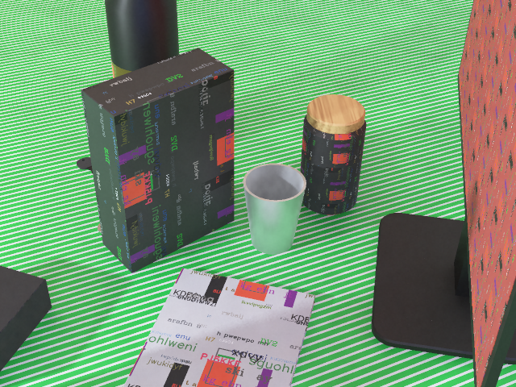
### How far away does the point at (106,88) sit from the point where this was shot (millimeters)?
Approx. 800 millimeters.

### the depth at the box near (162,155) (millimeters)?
Approx. 830 millimeters.

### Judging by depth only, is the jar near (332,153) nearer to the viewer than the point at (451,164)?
Yes.

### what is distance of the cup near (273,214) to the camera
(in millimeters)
Approx. 874 millimeters.

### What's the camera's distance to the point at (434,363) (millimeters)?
Approx. 799 millimeters.

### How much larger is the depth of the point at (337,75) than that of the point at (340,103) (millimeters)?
Approx. 338 millimeters.

